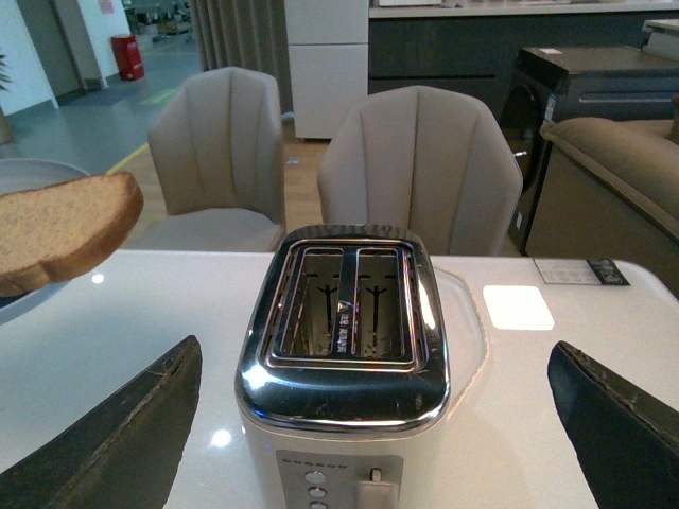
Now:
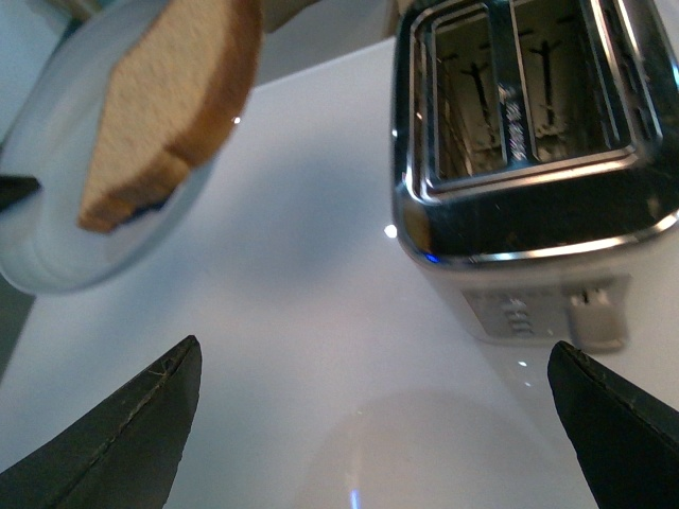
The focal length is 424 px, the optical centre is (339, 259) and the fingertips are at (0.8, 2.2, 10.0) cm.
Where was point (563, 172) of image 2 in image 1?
[367, 366]
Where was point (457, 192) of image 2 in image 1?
[292, 365]
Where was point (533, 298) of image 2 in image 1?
[332, 470]
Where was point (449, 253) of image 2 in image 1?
[274, 412]
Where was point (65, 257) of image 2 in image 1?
out of view
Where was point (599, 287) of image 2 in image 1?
[381, 466]
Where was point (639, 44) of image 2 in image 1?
[425, 301]
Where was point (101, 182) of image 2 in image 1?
out of view
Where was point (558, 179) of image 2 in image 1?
[363, 370]
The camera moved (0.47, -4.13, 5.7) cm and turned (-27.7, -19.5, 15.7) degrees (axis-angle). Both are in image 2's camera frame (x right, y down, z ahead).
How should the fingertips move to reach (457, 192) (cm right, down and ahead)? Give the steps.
Match in image 1: (292, 365)
Lens distortion: small
Corrected for the turn = (292, 365) rotated by (27.7, 19.5, -15.7) degrees = (442, 145)
Disparity in y = 145 - 192 = -47 px
Pixels from centre = 145 - 259 = -114 px
Depth = (focal length * move down - pixels from centre * move ahead) / disparity = (424 * (-4.13) - (-114) * 5.7) / (-47) = (-1751.12 - (-649.8)) / (-47) = -1101.32 / (-47) = 23.4 cm
Right of the camera = (x - centre x) * depth / focal length = (457 - 339) * 23.4 / 424 = 6.5 cm
Down from the camera = (y - centre y) * depth / focal length = (192 - 259) * 23.4 / 424 = -3.7 cm
From the fingertips = (right, down, depth) - fingertips = (6.5, -3.7, 23.4) - (0.8, 2.2, 10.0) = (5.7, -5.9, 13.4) cm
Would the fingertips close on that exact spot? no
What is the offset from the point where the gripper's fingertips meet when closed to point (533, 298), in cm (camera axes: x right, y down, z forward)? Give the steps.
Match in image 1: (332, 470)
Lens distortion: small
Corrected for the turn = (332, 470) rotated by (27.7, 19.5, -15.7) degrees = (504, 231)
Disparity in y = 231 - 298 = -67 px
Pixels from centre = 231 - 259 = -28 px
Depth = (focal length * move down - pixels from centre * move ahead) / disparity = (424 * (-4.13) - (-28) * 5.7) / (-67) = (-1751.12 - (-159.6)) / (-67) = -1591.52 / (-67) = 23.8 cm
Right of the camera = (x - centre x) * depth / focal length = (533 - 339) * 23.8 / 424 = 10.9 cm
Down from the camera = (y - centre y) * depth / focal length = (298 - 259) * 23.8 / 424 = 2.2 cm
From the fingertips = (right, down, depth) - fingertips = (10.9, 2.2, 23.8) - (0.8, 2.2, 10.0) = (10.1, 0.0, 13.8) cm
Would the fingertips close on that exact spot? no
